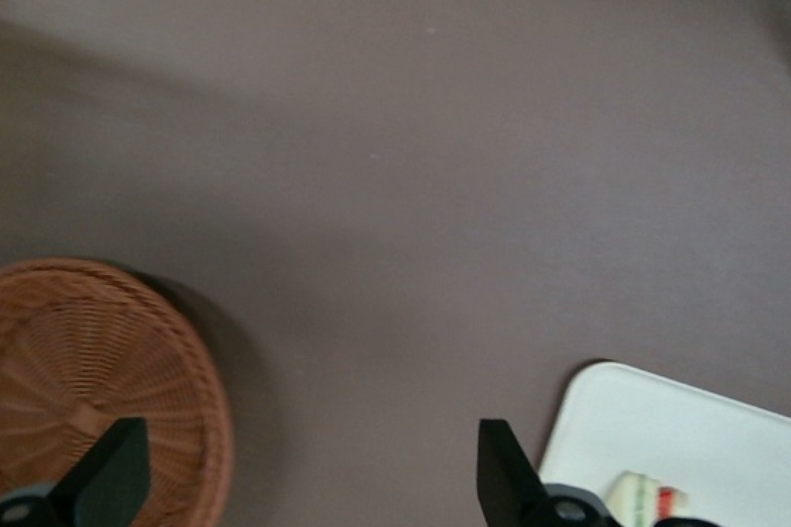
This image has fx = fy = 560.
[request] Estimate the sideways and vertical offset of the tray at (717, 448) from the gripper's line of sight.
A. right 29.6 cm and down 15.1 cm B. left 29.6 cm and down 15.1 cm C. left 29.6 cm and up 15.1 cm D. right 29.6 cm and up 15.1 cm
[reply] A.
